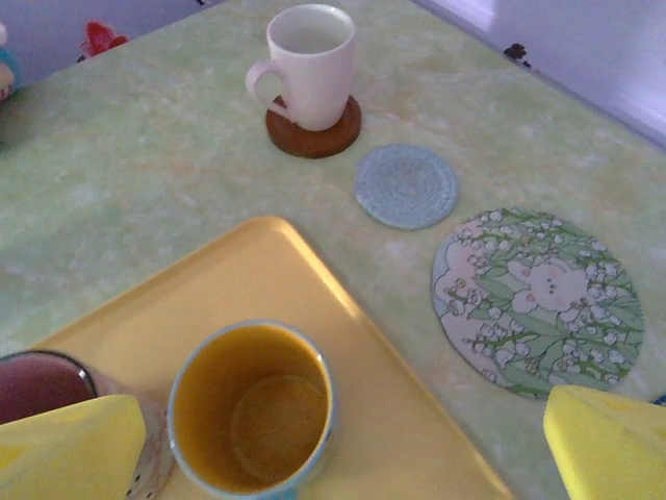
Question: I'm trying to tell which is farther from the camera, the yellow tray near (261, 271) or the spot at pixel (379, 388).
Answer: yellow tray near (261, 271)

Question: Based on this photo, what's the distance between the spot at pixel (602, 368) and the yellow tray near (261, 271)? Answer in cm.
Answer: 29.4

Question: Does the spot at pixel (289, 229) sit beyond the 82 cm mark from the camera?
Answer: no

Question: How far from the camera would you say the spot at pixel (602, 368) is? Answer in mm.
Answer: 320

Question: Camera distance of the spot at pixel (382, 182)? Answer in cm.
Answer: 41.3

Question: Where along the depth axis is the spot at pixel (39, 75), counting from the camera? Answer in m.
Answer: 0.579

